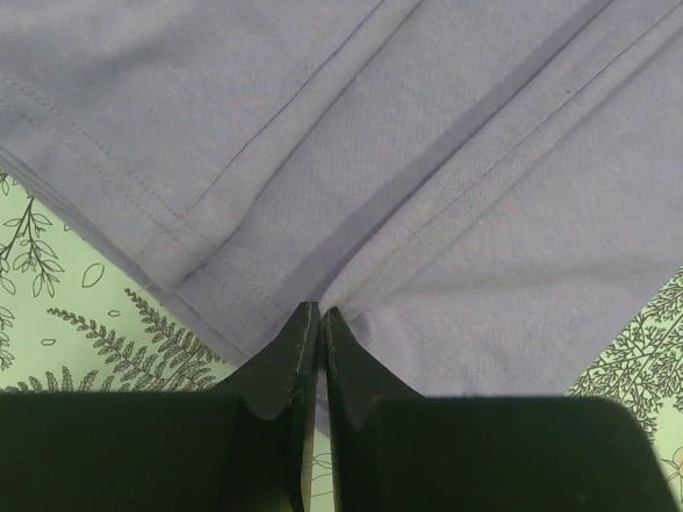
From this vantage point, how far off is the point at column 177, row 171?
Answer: It's about 0.149 metres away.
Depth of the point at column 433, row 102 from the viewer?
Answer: The point at column 433, row 102 sits about 0.159 metres away.
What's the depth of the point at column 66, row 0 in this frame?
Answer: It's 0.140 metres away.
